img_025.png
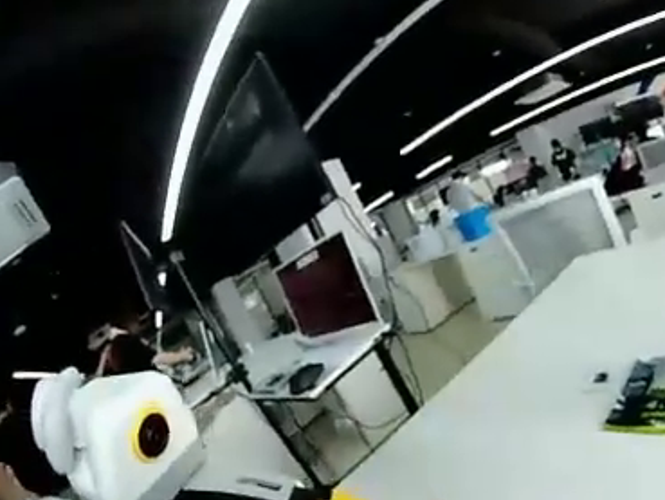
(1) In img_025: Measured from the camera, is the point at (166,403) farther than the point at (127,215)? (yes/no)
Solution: no
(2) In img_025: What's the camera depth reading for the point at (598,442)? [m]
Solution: 0.297
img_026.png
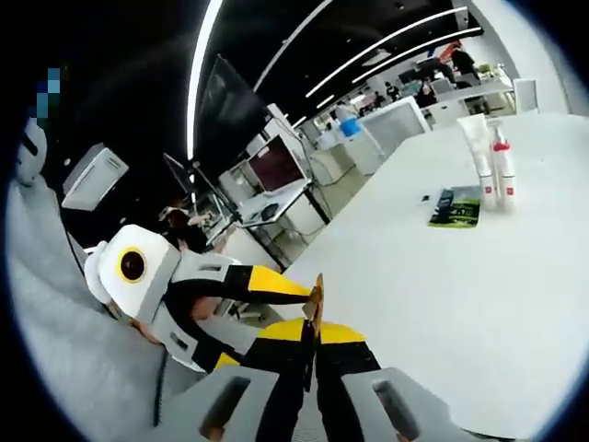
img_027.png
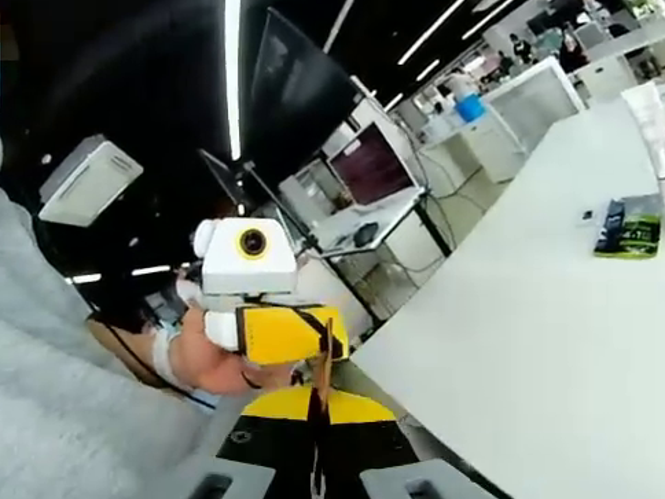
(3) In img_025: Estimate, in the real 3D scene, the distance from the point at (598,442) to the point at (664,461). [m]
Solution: 0.089
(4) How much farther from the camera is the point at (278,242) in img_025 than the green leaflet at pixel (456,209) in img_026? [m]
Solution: 0.590
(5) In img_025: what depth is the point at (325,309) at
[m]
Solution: 0.952
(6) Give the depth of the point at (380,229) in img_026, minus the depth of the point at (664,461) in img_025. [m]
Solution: 0.255
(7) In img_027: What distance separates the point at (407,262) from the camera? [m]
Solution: 2.119
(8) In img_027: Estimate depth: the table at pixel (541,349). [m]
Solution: 0.262
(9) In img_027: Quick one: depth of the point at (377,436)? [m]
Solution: 0.073
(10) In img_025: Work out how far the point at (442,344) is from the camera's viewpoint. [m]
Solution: 3.183
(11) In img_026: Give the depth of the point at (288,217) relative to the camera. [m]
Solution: 2.096
